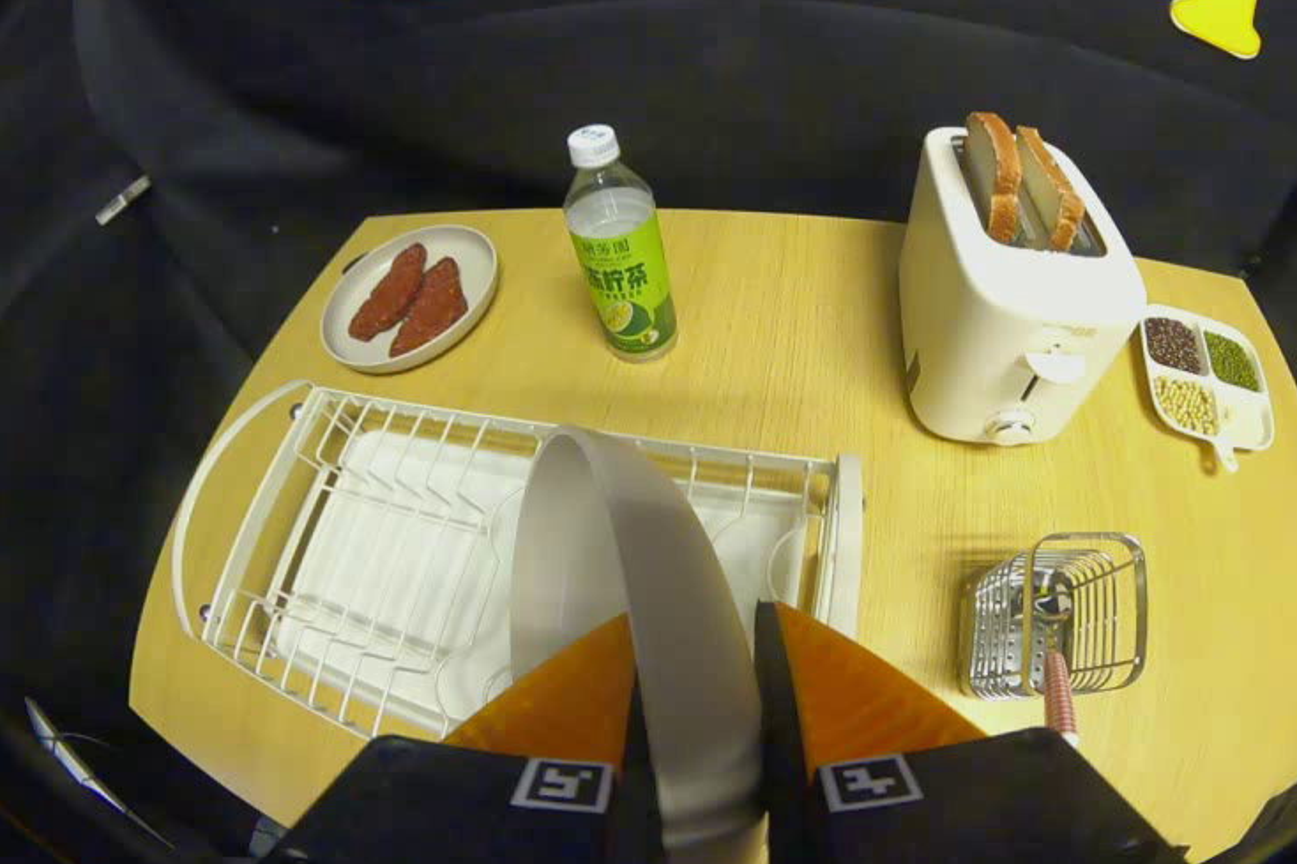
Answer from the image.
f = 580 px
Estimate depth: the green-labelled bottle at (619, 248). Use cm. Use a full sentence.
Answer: The range from the camera to the green-labelled bottle at (619, 248) is 35.5 cm.
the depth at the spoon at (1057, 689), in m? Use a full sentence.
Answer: The distance from the camera to the spoon at (1057, 689) is 0.187 m.
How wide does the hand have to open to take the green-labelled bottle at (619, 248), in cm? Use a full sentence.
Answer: The physical width of the green-labelled bottle at (619, 248) comes out to 5.7 cm.
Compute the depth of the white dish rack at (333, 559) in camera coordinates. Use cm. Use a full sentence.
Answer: Measured from the camera, the white dish rack at (333, 559) is 35.4 cm away.
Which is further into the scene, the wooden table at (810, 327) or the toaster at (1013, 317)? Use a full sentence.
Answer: For the wooden table at (810, 327) versus the toaster at (1013, 317), the deeper object is the wooden table.
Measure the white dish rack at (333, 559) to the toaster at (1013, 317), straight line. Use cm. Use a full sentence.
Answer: The real-world distance between the white dish rack at (333, 559) and the toaster at (1013, 317) is approximately 50.0 cm.
